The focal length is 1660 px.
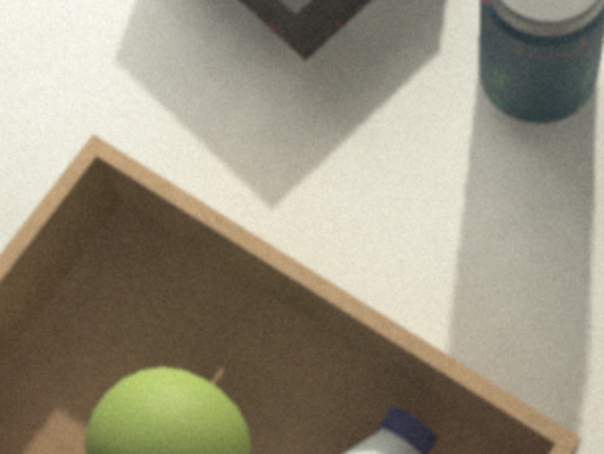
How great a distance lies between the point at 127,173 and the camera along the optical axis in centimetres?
87.6

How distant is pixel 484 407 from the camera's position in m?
0.839

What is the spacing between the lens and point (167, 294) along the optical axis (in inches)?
36.57

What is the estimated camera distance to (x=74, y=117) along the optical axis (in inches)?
38.26

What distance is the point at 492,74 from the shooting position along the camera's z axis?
0.908m

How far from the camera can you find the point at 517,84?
893 mm

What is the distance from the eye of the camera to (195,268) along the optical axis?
0.932m

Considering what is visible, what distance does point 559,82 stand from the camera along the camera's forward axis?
88.4 cm

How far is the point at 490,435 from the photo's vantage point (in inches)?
34.89
